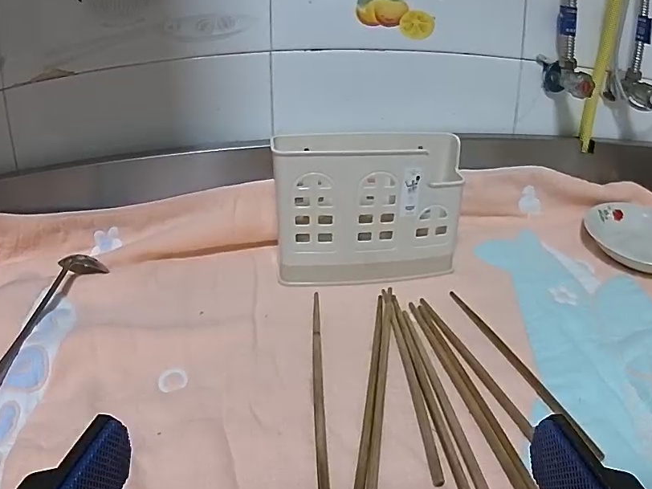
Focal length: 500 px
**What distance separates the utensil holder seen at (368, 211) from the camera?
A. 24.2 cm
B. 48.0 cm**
B.

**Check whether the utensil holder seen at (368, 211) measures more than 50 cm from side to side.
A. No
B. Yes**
A.

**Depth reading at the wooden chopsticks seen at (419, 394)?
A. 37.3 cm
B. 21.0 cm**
A.

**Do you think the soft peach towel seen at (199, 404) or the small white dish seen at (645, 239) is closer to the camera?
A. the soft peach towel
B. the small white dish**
A.

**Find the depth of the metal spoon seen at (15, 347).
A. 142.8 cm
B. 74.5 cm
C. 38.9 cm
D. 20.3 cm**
C.

